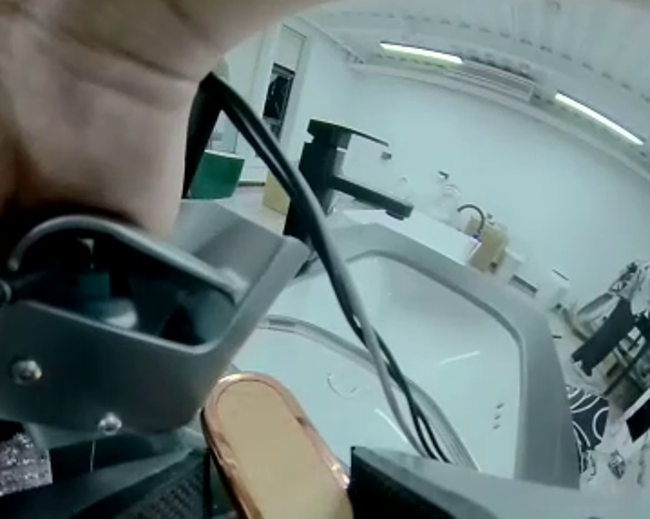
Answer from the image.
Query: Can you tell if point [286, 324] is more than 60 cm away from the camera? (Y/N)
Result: N
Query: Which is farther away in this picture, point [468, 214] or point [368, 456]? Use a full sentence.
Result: In terms of distance to the camera, between point [468, 214] and point [368, 456] the larger belongs to point [468, 214].
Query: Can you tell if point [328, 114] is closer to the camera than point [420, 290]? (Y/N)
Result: N
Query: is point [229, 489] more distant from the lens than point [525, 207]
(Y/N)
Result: N
